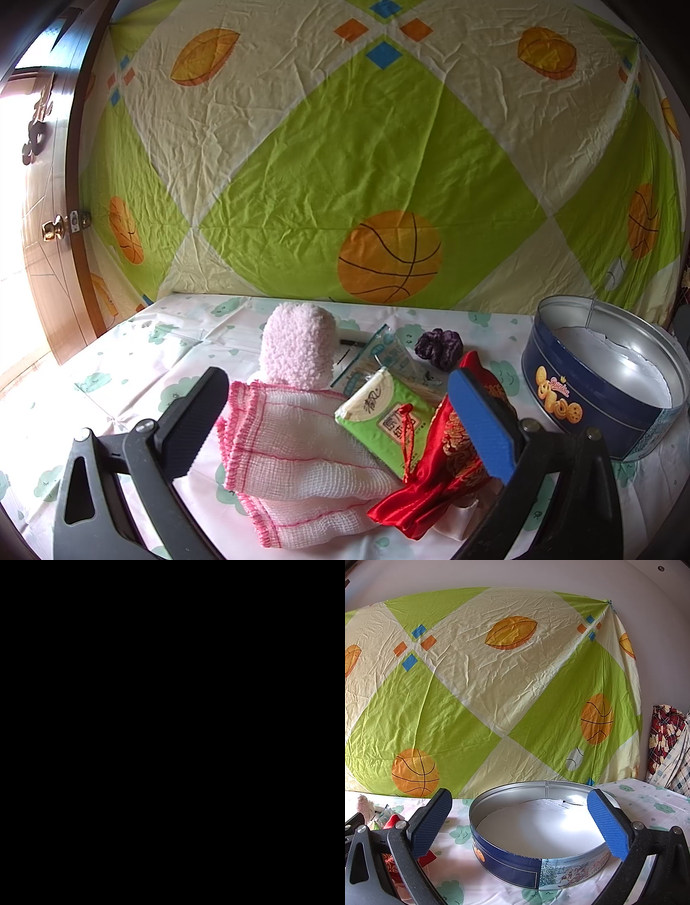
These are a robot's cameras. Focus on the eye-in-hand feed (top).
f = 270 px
Question: What distance separates the spot at (165, 262) from the camera? Roughly is fine.
Answer: around 45 cm

Question: How much farther from the viewer is the spot at (375, 150) than the spot at (271, 396)? Roughly is fine.
Answer: around 12 cm

Question: In this picture, how far from the camera is the spot at (518, 220)? Roughly is fine.
Answer: around 30 cm

Question: What's the distance to the spot at (519, 199) from the camera position? Roughly is fine.
Answer: around 29 cm

